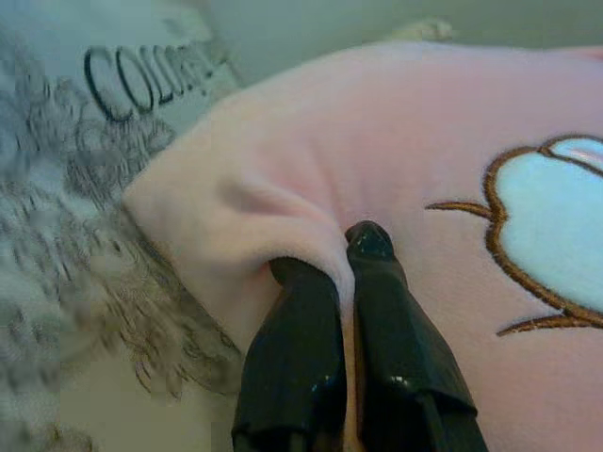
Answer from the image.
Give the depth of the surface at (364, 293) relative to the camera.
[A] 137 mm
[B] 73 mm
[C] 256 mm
B
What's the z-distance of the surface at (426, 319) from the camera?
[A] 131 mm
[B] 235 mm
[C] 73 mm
C
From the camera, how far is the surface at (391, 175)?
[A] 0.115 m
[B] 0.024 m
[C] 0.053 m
A
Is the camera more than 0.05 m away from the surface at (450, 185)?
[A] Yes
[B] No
A
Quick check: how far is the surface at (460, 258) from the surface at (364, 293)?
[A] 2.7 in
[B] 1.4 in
B
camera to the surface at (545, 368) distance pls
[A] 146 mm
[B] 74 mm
B
